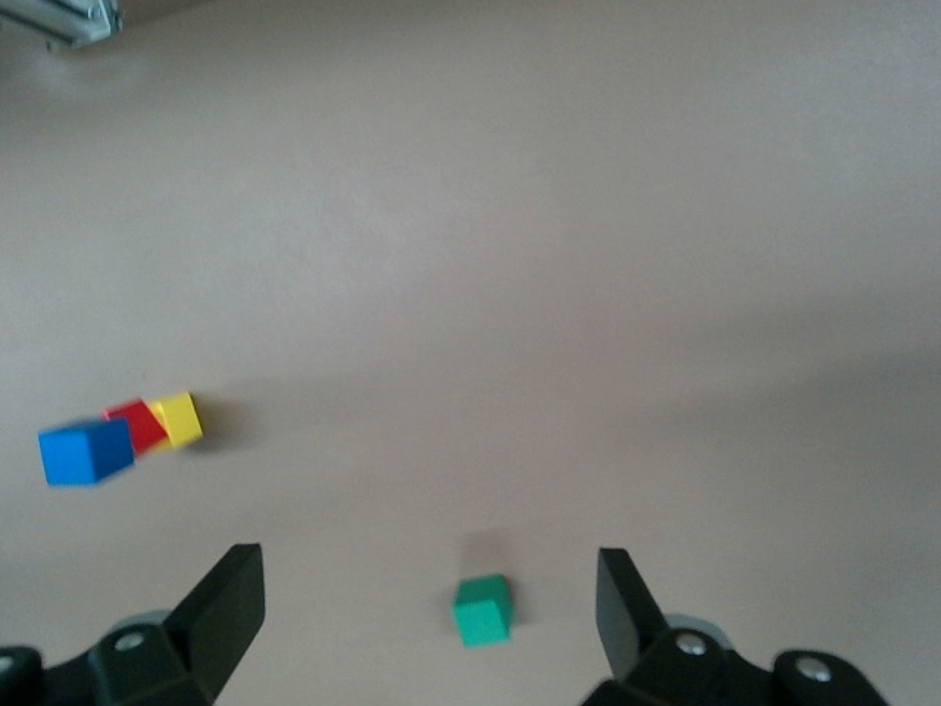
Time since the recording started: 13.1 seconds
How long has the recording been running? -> It has been running for 13.1 seconds.
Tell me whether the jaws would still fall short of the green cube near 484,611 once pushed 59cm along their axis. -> no
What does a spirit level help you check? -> A spirit level helps you check whether a surface is perfectly horizontal or vertical.
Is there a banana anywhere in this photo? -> No, there is no banana in the photo.
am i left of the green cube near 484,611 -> yes
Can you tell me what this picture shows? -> Blue, red, yellow and green blocks sit on a plain pale surface, with two black gripper fingers at the bottom edge and a bit of metal in the top left corner.
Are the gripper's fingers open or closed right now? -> The gripper's fingers are open.
